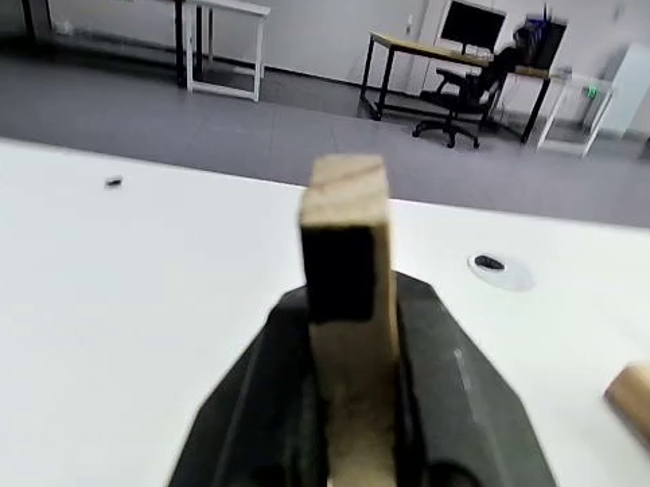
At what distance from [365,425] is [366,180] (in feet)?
0.137

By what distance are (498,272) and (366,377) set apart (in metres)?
0.348

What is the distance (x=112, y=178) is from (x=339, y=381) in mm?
388

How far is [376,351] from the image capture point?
6.3 cm

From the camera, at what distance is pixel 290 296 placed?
0.080 meters

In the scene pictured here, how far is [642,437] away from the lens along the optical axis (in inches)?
9.02

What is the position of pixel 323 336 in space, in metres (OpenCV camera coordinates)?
(0.000, 0.015, 0.062)

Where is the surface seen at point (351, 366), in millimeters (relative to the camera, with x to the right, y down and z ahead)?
(4, 20, 64)

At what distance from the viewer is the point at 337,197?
0.063 metres

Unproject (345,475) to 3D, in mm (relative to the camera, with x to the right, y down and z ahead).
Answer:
(4, 44, 74)

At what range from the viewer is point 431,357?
6.1cm

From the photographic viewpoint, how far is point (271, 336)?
6.8 cm

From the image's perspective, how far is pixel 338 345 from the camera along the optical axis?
0.063 meters

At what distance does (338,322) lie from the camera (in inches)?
2.41

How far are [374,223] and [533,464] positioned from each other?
0.039m

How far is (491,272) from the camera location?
0.373 m
